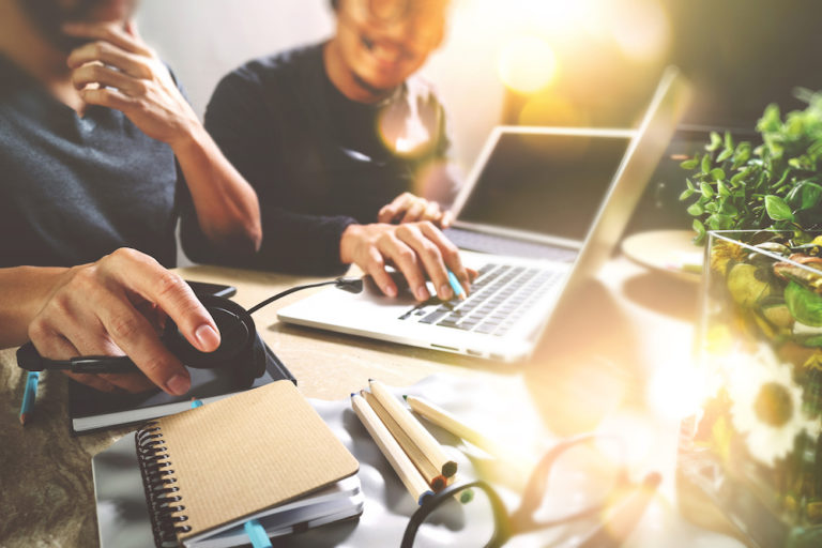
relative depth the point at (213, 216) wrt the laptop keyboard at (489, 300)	0.165 metres
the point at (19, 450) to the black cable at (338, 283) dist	0.311 metres
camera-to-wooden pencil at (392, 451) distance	0.346 metres
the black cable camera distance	0.614 metres
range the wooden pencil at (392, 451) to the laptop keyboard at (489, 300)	0.260 metres
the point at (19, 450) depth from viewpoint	0.372 metres
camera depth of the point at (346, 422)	0.388 metres
